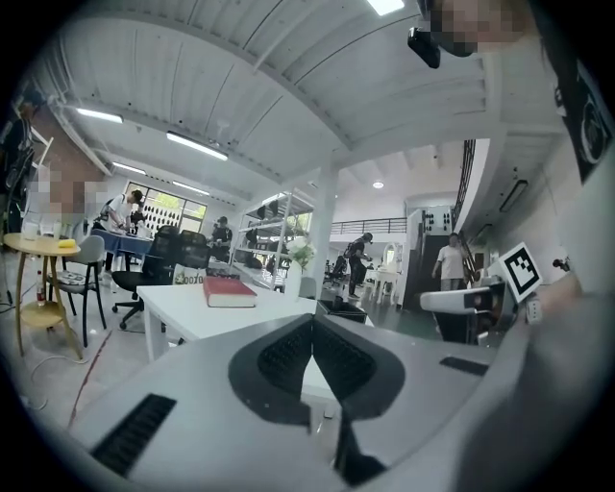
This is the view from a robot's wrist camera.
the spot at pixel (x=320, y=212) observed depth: 2.12 m
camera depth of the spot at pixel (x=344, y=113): 1.51 m
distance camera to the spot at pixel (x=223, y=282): 0.58 m
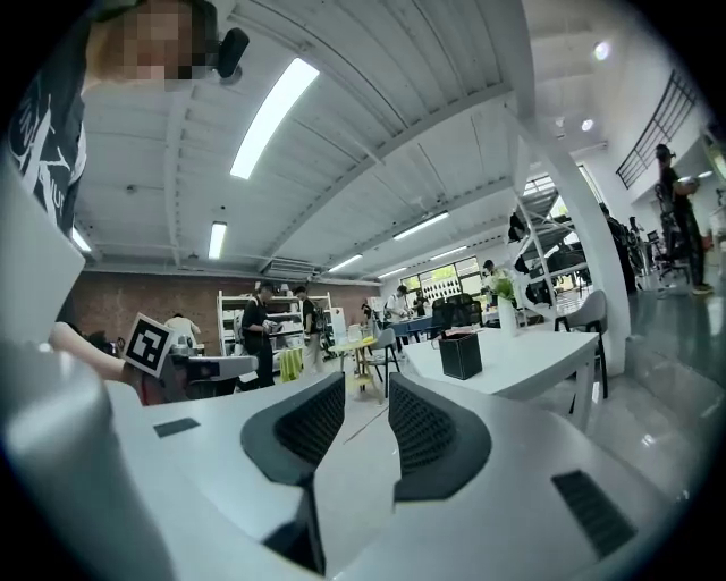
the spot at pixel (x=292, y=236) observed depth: 3.03 m
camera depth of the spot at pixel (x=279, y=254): 4.08 m
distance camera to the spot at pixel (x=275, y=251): 3.45 m
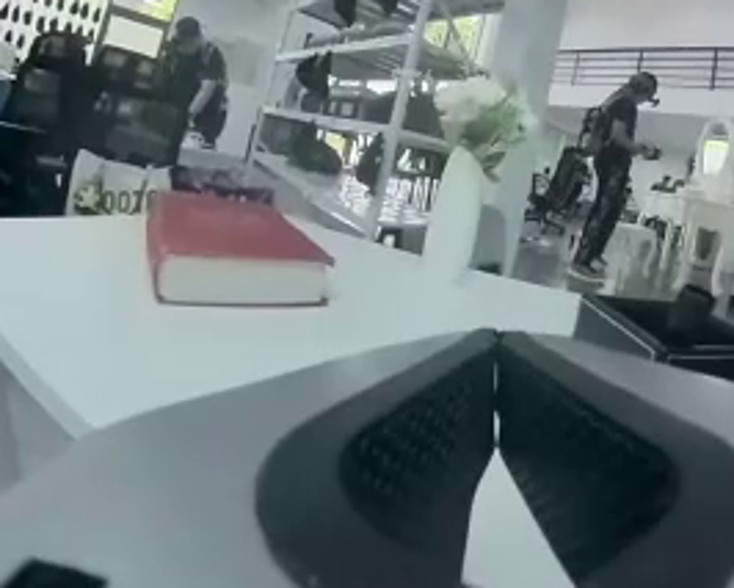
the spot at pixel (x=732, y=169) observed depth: 2.50 m
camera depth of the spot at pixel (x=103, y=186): 1.36 m
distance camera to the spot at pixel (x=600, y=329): 0.22 m
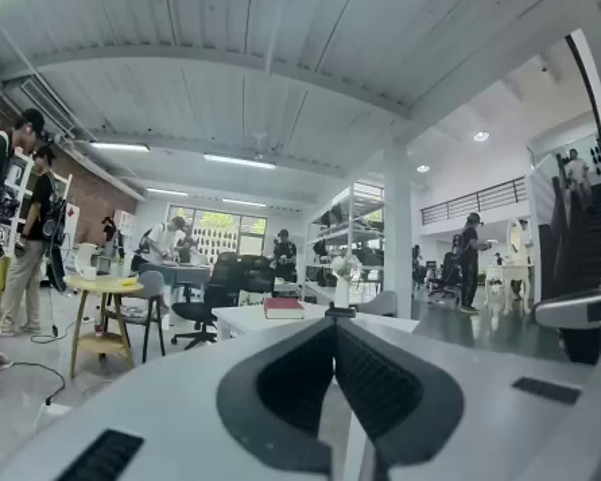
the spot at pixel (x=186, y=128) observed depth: 2.86 m
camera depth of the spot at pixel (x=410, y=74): 1.49 m
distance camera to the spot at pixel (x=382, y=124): 2.34 m
